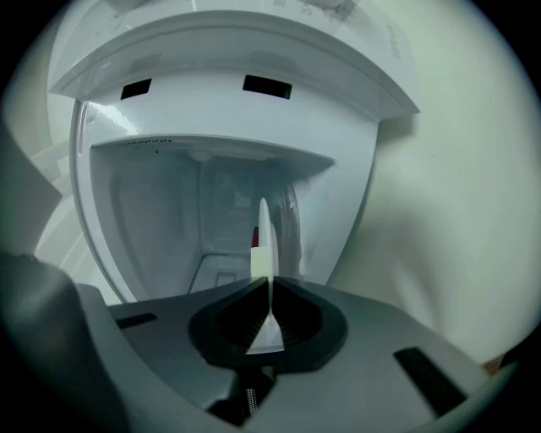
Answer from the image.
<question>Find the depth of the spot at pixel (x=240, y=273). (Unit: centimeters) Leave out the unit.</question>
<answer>37.1</answer>
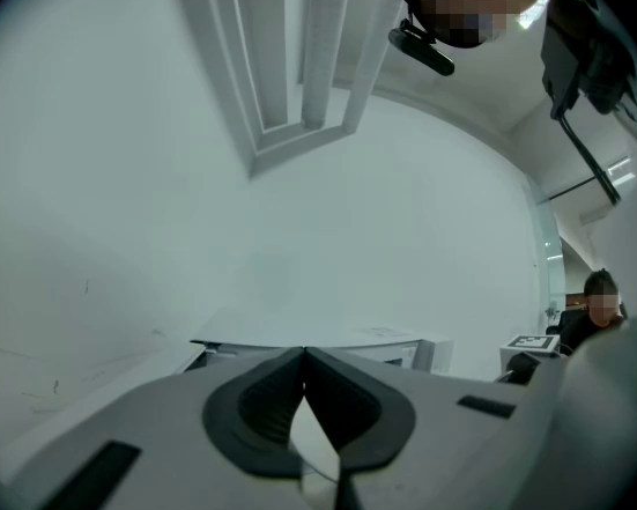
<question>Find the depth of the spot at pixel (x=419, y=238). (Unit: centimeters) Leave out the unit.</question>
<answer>85.3</answer>
